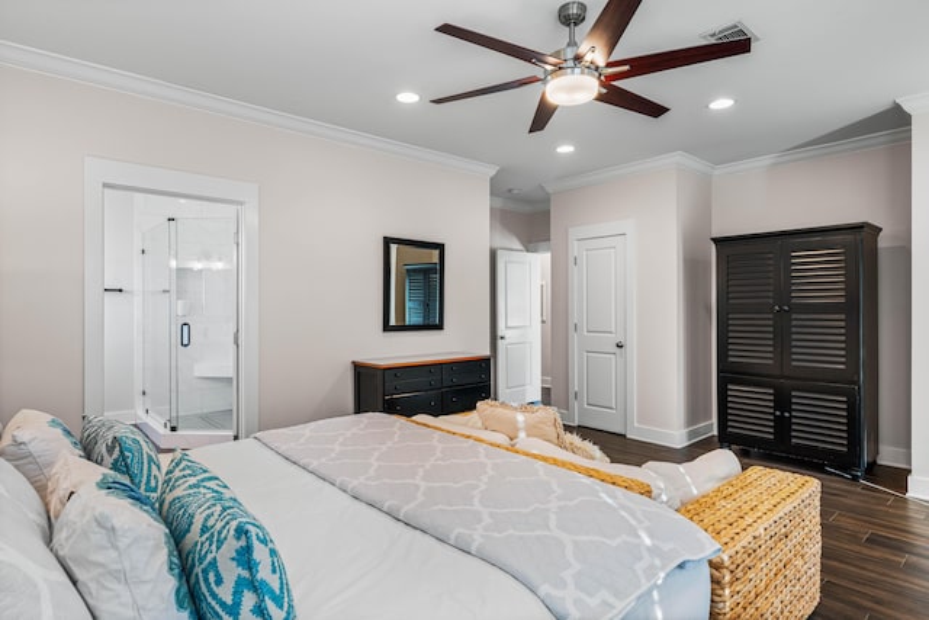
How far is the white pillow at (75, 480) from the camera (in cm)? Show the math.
Edge pixels: (50, 522), (106, 468)
Actual size ≈ 18.0 cm
Apparent size = √((106 − 50)² + (522 − 468)²) = 78 px
Focal length ≈ 530 px
Distance = focal length × actual size / apparent size = 530 × 18.0 / 78 = 122.3 cm
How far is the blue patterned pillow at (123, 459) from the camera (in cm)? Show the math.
Edge pixels: (82, 423), (162, 477)
Actual size ≈ 28.1 cm
Apparent size = √((162 − 82)² + (477 − 423)²) = 97 px
Distance = focal length × actual size / apparent size = 530 × 28.1 / 97 = 153.5 cm
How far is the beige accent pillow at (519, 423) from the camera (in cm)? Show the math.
Edge pixels: (477, 415), (563, 427)
Actual size ≈ 39.1 cm
Apparent size = √((563 − 477)² + (427 − 415)²) = 87 px
Distance = focal length × actual size / apparent size = 530 × 39.1 / 87 = 238.2 cm
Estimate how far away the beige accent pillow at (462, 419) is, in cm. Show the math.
Edge pixels: (442, 417), (481, 423)
Actual size ≈ 21.2 cm
Apparent size = √((481 − 442)² + (423 − 417)²) = 39 px
Distance = focal length × actual size / apparent size = 530 × 21.2 / 39 = 288.1 cm
